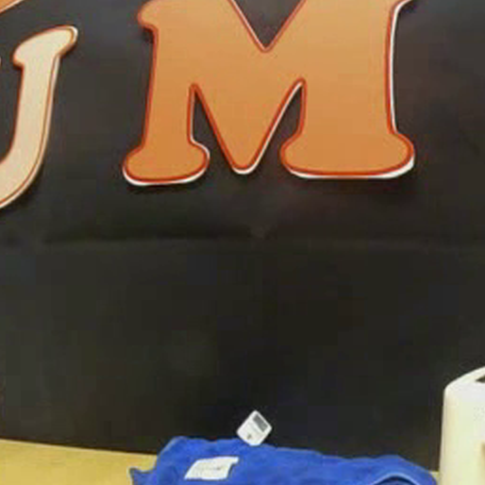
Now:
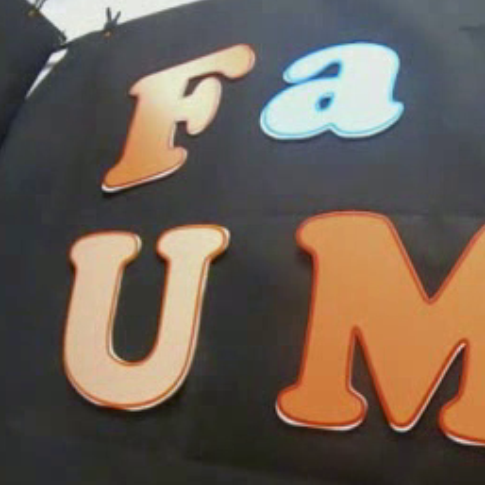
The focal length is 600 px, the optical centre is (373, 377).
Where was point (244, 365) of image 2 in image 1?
[93, 140]
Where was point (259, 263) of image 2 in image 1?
[105, 50]
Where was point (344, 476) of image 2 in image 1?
[195, 231]
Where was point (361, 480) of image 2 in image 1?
[212, 232]
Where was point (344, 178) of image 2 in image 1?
out of view
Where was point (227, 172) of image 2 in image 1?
out of view
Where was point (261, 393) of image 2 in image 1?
[109, 162]
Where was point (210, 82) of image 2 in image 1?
out of view
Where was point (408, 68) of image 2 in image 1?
out of view
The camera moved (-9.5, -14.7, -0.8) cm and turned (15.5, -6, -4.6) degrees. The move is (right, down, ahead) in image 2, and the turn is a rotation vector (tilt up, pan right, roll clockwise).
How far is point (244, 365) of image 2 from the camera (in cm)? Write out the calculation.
Match in image 1: (93, 140)
Lens distortion: too large to triangulate
Depth ≈ 76.3 cm
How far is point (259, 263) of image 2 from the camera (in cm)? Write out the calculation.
Match in image 1: (105, 50)
Lens distortion: too large to triangulate
Depth ≈ 78.0 cm
